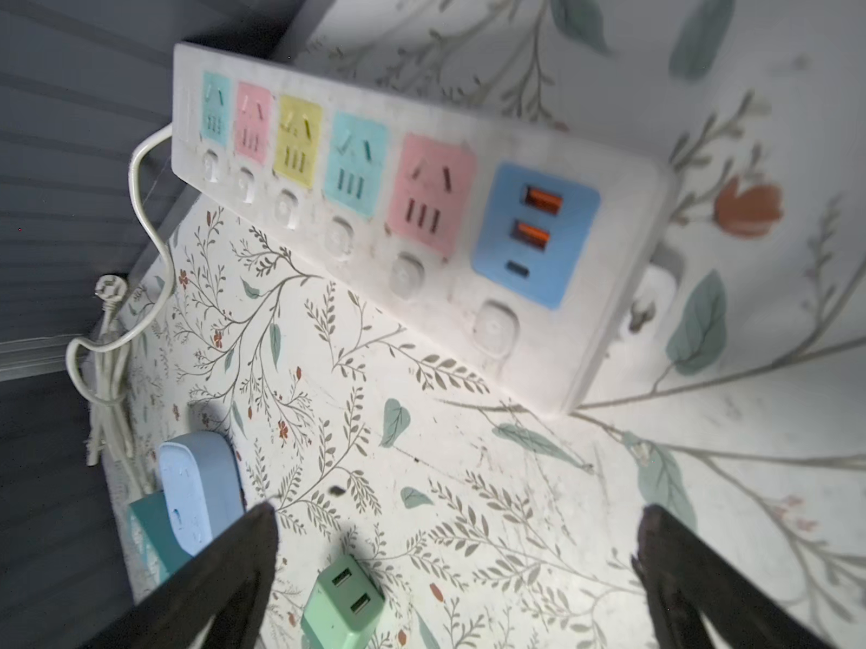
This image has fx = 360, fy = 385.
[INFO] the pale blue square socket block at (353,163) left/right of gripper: Left.
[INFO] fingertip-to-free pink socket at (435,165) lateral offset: Left: 0.6 centimeters.
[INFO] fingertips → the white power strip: 8.5 centimeters.
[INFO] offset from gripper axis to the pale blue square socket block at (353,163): Left: 4.2 centimeters, then up: 7.2 centimeters.
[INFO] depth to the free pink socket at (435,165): 13.2 centimeters.
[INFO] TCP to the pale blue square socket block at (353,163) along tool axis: 10.4 centimeters.
